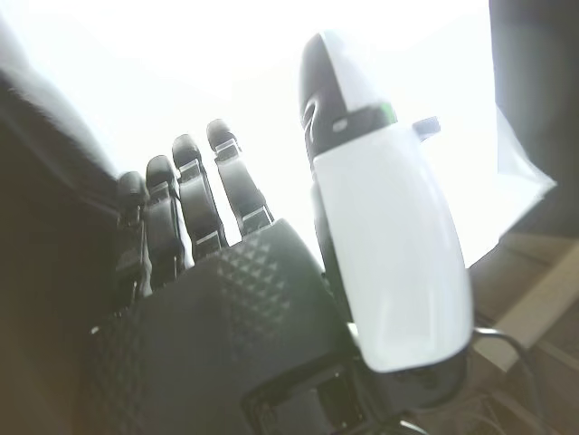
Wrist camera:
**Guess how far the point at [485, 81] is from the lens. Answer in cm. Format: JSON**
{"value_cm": 44.0}

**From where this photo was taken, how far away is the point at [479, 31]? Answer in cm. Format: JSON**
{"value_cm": 39.8}

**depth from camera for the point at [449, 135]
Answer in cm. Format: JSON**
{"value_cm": 46.5}

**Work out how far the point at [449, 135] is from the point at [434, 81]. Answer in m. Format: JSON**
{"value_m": 0.091}

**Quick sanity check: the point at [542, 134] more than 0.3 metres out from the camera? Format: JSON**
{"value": true}

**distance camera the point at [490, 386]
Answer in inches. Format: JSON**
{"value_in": 66.4}

